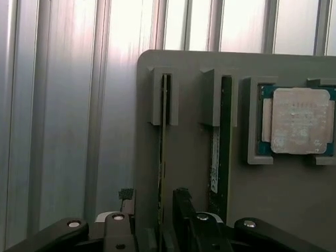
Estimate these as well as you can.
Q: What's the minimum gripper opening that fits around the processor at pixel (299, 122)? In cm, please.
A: Roughly 4.8 cm.
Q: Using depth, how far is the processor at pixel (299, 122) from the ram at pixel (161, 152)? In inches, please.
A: I'd say 3.6 in.
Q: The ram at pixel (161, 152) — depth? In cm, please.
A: Around 16.4 cm.
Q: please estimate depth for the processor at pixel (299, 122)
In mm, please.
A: Looks like 169 mm.
